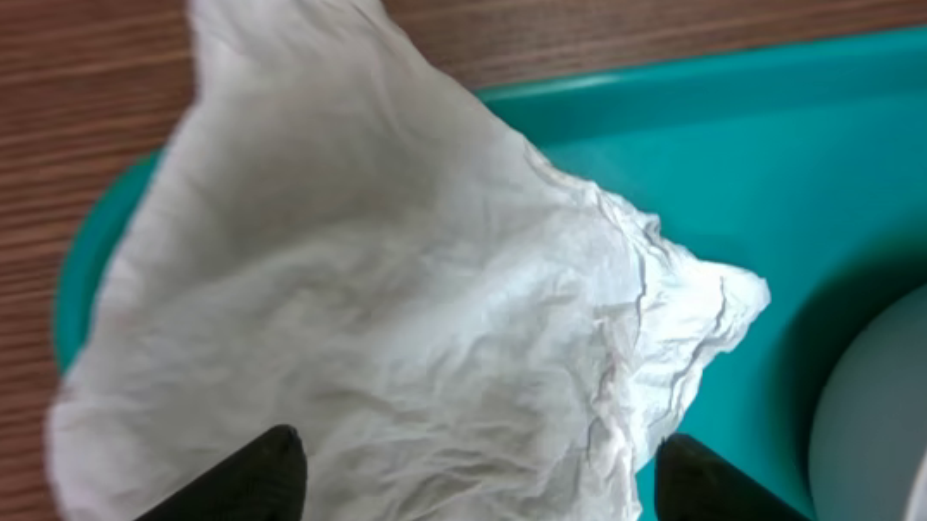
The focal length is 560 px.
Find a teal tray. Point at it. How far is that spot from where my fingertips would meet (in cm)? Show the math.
Where the fingertips would meet: at (478, 455), depth ~ 9.5 cm
Teal tray: at (824, 159), depth ~ 15.1 cm
Ahead = object depth - fingertip depth = 15.1 - 9.5 = 5.6 cm
Right of the fingertips ~ 9.3 cm
Down from the fingertips ~ -6.0 cm
Total distance = sqrt(ahead**2 + right**2 + down**2) = sqrt(5.6**2 + 9.3**2 + (-6.0)**2) = 12.4 cm
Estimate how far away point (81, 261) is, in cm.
12.7
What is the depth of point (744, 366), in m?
0.157
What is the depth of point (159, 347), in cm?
13.1
